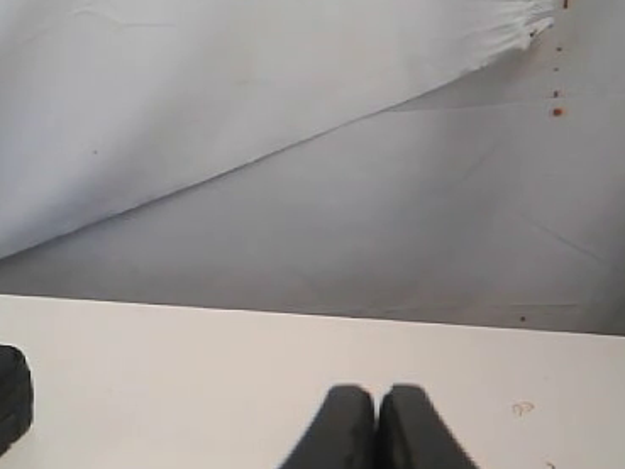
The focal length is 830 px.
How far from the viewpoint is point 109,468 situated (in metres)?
0.516

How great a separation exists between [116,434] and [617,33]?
2.018 feet

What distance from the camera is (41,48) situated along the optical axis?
0.936 m

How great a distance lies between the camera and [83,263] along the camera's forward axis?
1.025 m

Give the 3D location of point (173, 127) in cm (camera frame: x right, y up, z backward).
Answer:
(-15.4, 11.9, -94.6)

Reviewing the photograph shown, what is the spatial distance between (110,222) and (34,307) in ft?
0.899

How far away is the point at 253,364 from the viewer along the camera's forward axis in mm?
637

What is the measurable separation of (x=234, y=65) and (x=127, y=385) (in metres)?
0.421

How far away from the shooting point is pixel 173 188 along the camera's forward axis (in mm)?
970

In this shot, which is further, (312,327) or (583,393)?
(312,327)

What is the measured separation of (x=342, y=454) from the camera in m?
0.093

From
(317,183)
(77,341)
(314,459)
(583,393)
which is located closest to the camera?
(314,459)

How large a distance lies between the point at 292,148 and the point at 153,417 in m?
0.434

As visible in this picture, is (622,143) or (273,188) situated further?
(273,188)

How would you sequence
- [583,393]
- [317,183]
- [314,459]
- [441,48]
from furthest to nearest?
1. [317,183]
2. [441,48]
3. [583,393]
4. [314,459]

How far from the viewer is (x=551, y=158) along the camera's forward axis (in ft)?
2.912

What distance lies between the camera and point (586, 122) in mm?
868

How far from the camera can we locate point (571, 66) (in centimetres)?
85.1

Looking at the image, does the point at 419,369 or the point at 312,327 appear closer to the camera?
the point at 419,369

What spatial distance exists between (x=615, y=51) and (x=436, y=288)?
321 mm

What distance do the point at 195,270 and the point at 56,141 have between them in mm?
212

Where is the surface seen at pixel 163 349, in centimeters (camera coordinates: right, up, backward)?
(-11.7, -9.1, -66.2)

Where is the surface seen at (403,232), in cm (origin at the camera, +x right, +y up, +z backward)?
(10.4, 0.2, -94.4)
